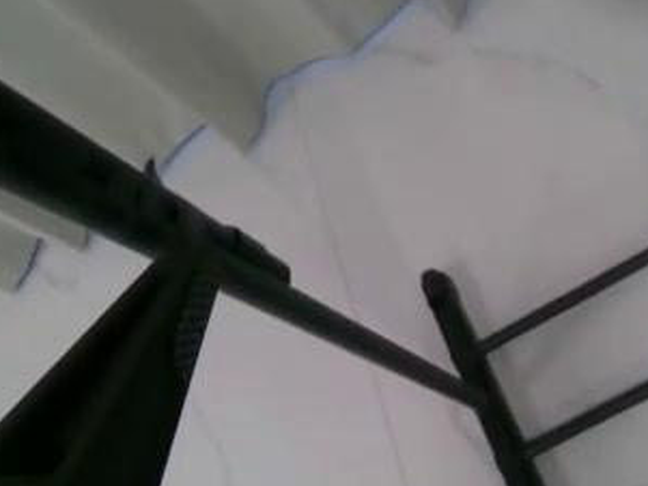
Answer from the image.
<question>Compute the depth of pixel [545, 293] in camera coordinates.</question>
<answer>about 0.853 m</answer>
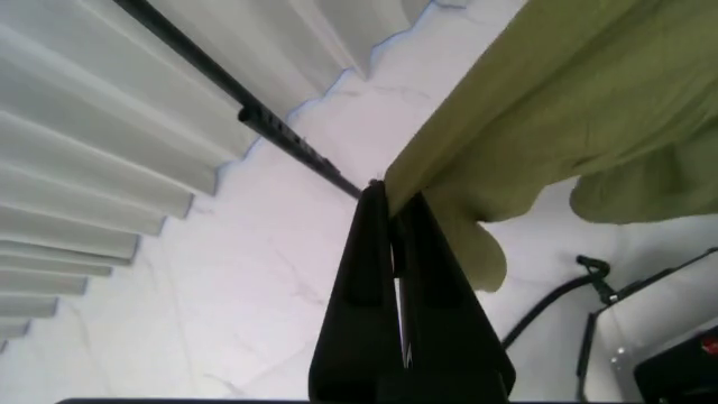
<question>Compute the depth of pixel [45, 20] in camera coordinates.</question>
<answer>about 0.840 m</answer>
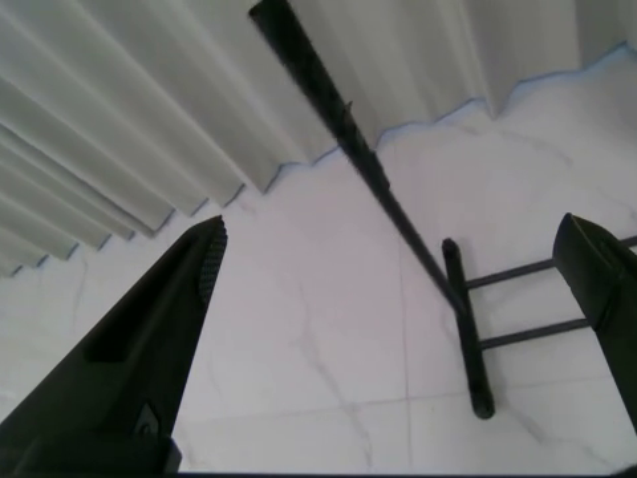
<question>Compute the depth of pixel [40, 102] in camera coordinates.</question>
<answer>about 1.250 m</answer>
